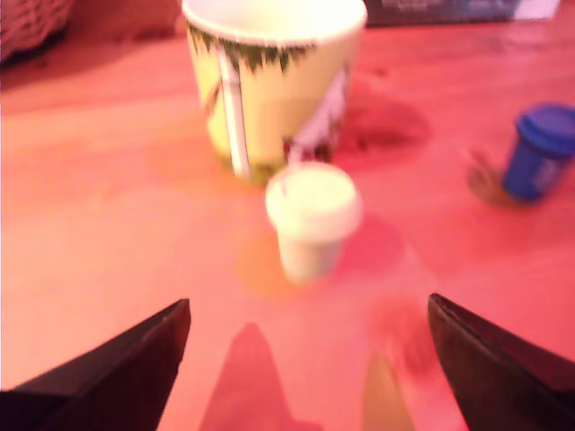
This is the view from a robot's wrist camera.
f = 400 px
Operator: How far back from the lens is the wooden table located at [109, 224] (centimetres)?
Robot: Approximately 19.3 cm.
Operator: i wonder if the pale grey capsule located at [314, 218] is wider than 7 cm
Robot: Nope
Operator: closer one? the pale grey capsule located at [314, 218] / the dark blue capsule located at [539, 153]
Robot: The pale grey capsule, it seems.
